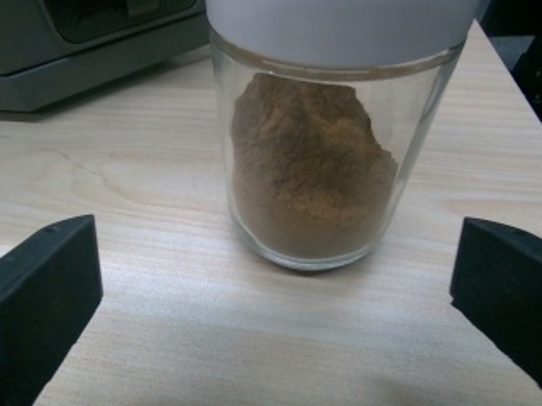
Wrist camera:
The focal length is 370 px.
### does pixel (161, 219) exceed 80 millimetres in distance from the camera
Yes.

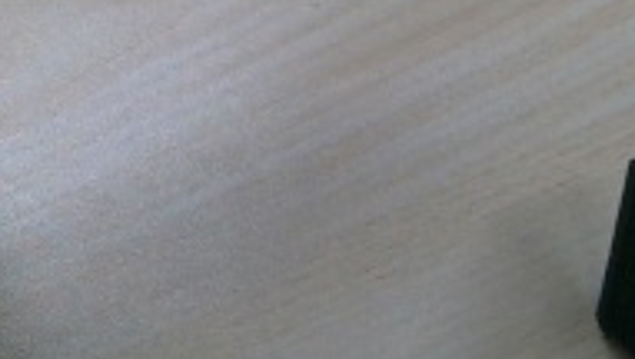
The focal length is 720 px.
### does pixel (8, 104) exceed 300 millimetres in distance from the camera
No.

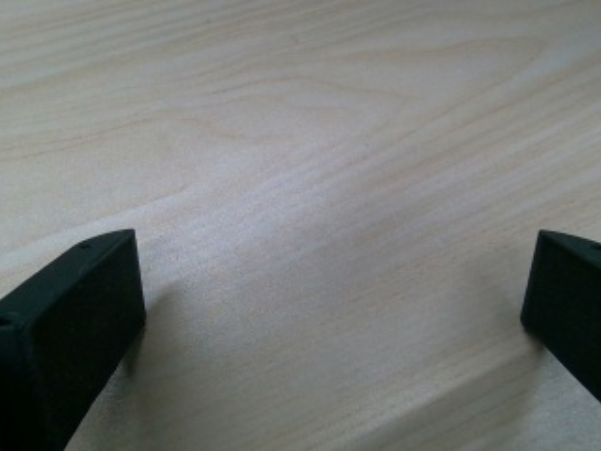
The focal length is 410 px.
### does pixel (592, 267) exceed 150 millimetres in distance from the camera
No.

